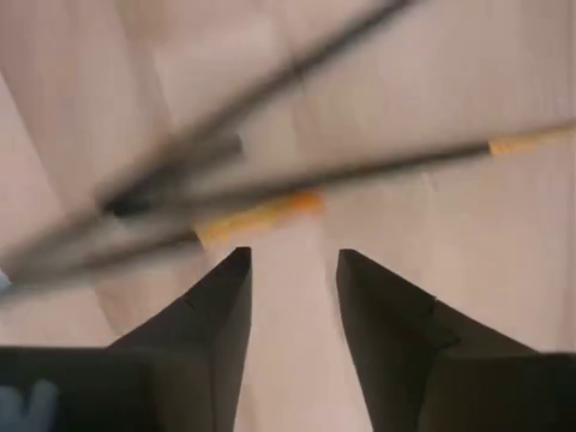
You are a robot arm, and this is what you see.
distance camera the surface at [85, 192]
14.0 centimetres from the camera.
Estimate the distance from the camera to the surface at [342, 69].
I'd estimate 13.0 centimetres.
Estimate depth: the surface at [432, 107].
That's 13.5 centimetres.
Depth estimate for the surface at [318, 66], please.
Estimated at 12.9 centimetres.
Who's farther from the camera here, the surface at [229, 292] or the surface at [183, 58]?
The surface at [183, 58] is farther.
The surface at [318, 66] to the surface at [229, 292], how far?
Estimated: 8.6 centimetres.
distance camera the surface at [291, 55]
I'd estimate 12.8 centimetres.
